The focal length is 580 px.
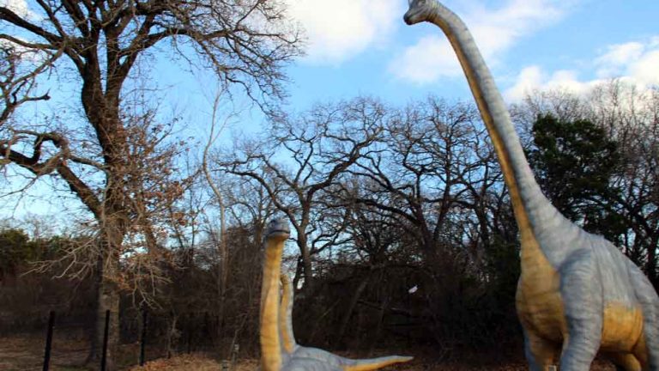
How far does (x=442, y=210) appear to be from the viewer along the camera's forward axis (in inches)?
658

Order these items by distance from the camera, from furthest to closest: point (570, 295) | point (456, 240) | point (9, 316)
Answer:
1. point (9, 316)
2. point (456, 240)
3. point (570, 295)

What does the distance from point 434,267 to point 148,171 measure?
7981 millimetres

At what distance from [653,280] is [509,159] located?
9.80 metres

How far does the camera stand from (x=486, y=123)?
189 inches

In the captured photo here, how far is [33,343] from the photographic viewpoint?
18234 mm

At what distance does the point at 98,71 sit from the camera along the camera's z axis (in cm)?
1379

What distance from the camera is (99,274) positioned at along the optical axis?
12.9 meters

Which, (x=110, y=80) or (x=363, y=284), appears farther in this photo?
(x=363, y=284)

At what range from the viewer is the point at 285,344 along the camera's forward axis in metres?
5.21

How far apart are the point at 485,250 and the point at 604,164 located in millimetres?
3650

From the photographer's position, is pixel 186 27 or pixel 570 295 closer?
pixel 570 295

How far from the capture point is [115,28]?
14039 mm

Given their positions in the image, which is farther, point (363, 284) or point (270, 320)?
point (363, 284)

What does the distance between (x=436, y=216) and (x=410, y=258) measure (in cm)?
178

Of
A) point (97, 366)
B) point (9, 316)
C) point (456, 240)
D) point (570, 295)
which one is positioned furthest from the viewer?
point (9, 316)

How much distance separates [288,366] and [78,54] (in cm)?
1112

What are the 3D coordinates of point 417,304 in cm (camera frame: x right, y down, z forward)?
(257, 347, 1686)

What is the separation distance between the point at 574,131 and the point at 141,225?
9506 millimetres

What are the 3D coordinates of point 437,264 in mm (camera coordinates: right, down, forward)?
(2863, 2087, 15336)

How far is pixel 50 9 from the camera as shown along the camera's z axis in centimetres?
1282

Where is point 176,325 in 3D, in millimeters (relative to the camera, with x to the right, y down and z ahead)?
(-4456, 4056, 16781)

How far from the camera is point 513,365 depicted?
1349 centimetres
